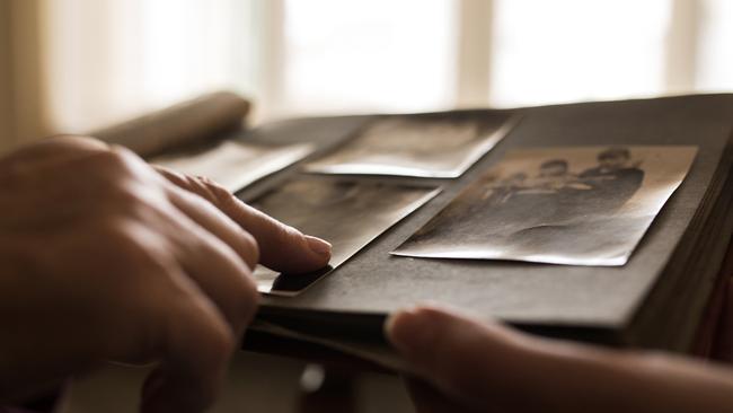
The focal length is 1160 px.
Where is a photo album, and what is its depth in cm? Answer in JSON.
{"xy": [489, 221], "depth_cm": 39.6}
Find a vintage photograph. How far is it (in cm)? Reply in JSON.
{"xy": [557, 207], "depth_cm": 39.7}
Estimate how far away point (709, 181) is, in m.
0.395
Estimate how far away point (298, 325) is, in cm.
35.0
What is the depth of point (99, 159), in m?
0.324
